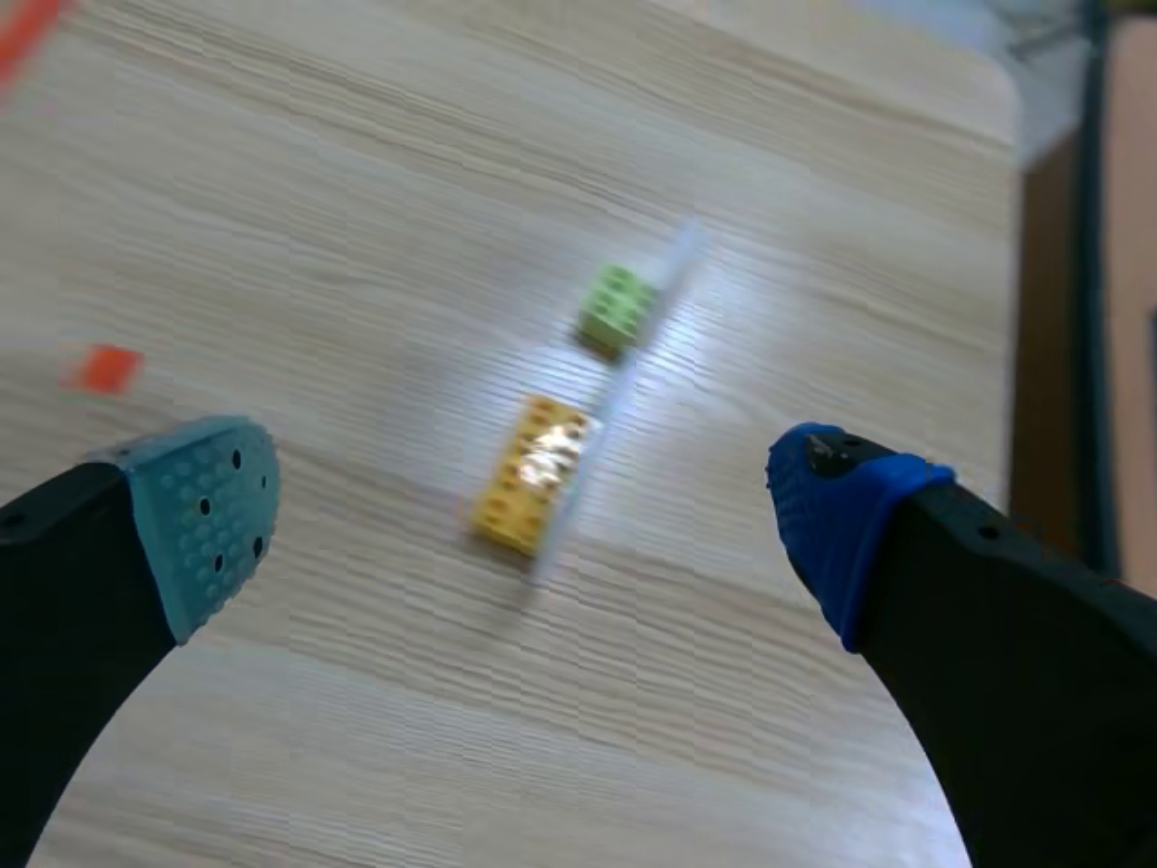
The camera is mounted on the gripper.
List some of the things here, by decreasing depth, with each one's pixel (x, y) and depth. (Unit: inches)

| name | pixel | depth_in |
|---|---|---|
| clear plastic strip | [686, 252] | 15.3 |
| green toy brick | [619, 302] | 13.7 |
| yellow toy brick | [514, 509] | 12.6 |

